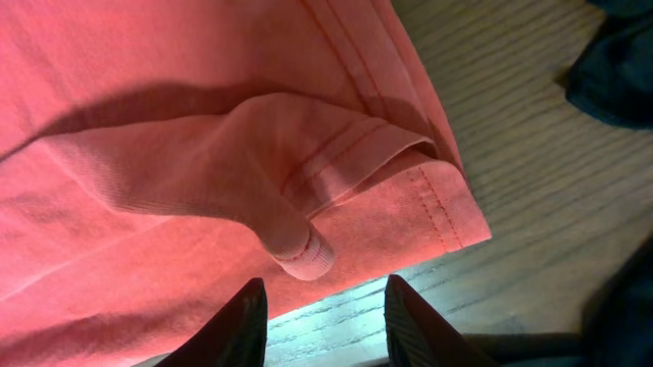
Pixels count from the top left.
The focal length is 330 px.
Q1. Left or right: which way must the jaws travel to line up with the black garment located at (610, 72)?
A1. Right

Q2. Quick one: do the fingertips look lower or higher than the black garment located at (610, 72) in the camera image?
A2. Lower

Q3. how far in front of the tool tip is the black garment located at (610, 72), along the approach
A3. 5.5 cm

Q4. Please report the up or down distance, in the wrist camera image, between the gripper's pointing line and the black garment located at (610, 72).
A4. Up 5.8 cm

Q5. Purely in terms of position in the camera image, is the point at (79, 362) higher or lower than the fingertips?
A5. Lower

